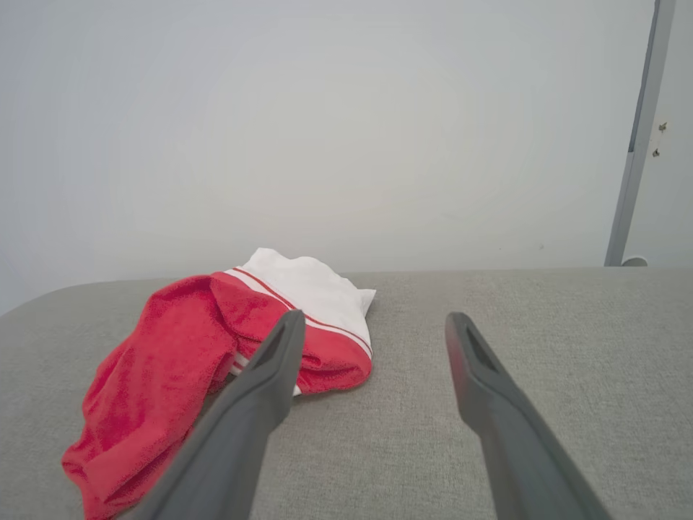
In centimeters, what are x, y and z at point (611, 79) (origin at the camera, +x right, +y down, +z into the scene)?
(34.9, -23.9, 44.2)

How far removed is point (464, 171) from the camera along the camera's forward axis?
0.531m

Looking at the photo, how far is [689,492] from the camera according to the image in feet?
0.592

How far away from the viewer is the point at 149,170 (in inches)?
25.10

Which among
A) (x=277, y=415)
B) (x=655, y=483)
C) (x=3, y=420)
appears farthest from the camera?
(x=3, y=420)

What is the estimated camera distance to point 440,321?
1.118 feet

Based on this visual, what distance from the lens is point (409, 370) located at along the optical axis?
29.0cm

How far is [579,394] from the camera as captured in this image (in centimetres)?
24.5

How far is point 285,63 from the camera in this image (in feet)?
1.696

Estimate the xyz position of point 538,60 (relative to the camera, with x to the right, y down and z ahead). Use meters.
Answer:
(0.253, -0.263, 0.451)

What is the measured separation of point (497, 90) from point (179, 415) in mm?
516

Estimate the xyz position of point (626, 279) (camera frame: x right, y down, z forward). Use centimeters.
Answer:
(30.3, 2.2, 36.6)

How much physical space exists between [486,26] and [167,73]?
1.522ft

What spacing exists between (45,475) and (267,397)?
0.307 m

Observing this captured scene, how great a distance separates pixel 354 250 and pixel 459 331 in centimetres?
53.2

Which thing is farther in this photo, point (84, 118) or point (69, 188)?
point (69, 188)

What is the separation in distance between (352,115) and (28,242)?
738mm

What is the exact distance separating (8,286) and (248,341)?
91.4cm

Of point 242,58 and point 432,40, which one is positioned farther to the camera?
point 242,58

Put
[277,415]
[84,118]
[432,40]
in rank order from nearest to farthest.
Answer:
[277,415], [432,40], [84,118]

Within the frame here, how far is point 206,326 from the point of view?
10.00 inches

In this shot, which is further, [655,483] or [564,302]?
[564,302]

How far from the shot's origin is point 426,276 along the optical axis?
17.14 inches
